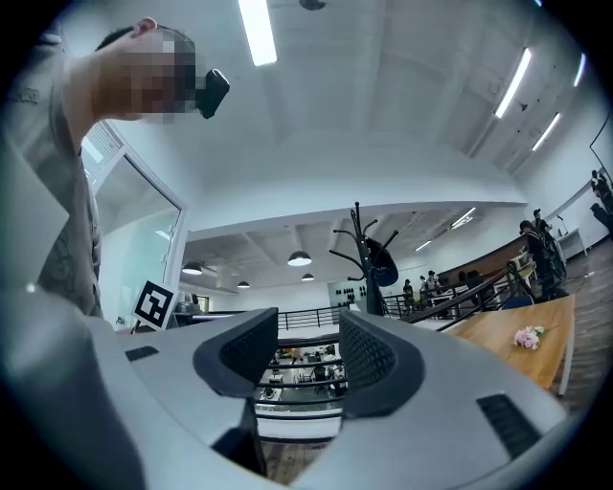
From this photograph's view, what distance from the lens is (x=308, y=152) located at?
1916 millimetres

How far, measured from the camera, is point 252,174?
5.862 ft

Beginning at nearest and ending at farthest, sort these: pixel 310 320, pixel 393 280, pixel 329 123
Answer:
1. pixel 393 280
2. pixel 329 123
3. pixel 310 320

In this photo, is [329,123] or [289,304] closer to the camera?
[329,123]

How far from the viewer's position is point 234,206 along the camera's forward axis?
1.57 metres

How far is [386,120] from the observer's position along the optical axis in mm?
1797

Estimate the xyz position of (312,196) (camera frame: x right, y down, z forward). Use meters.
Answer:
(0.058, -0.494, 1.546)

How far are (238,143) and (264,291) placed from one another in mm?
5223

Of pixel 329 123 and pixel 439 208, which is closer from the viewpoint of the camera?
pixel 439 208

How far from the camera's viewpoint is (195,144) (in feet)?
5.41

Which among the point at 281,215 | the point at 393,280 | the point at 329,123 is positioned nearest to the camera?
the point at 393,280

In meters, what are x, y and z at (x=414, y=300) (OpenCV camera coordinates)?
(3.362, 1.876, 3.768)

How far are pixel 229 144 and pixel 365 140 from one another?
2.21 m

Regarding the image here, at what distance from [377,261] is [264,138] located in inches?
91.01

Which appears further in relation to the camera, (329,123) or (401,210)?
(329,123)

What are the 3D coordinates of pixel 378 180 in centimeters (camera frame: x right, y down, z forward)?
(88.6, -76.1, 161.5)

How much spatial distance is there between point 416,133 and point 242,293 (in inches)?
285.94

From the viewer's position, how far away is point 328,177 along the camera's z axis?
1674 mm

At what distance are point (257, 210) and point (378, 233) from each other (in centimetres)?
448.3

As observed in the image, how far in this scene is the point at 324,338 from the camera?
1.11 m

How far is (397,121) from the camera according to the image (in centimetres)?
178.6

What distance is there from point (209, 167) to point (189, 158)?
1.161ft

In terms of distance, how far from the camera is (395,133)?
198.7 centimetres
